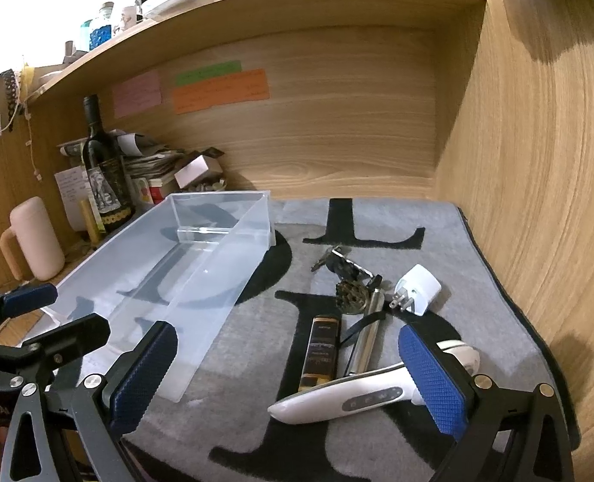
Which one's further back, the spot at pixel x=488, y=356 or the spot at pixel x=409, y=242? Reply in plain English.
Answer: The spot at pixel x=409, y=242 is the farther one.
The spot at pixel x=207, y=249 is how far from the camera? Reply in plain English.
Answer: That's 36.5 centimeters.
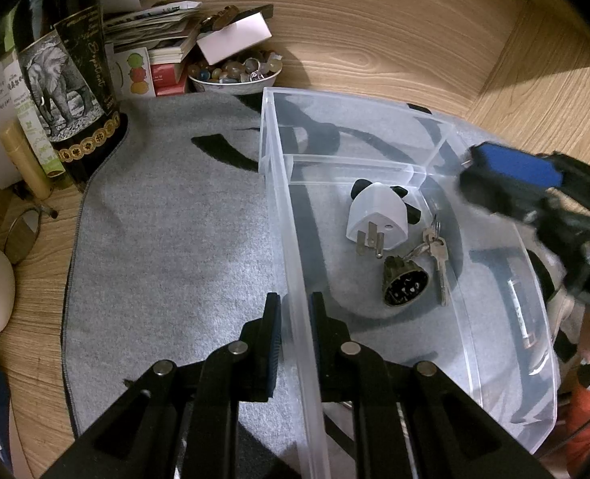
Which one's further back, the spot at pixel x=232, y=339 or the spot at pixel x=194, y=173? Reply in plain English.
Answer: The spot at pixel x=194, y=173 is the farther one.
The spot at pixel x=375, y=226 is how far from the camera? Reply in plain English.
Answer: That's 15.2 centimeters.
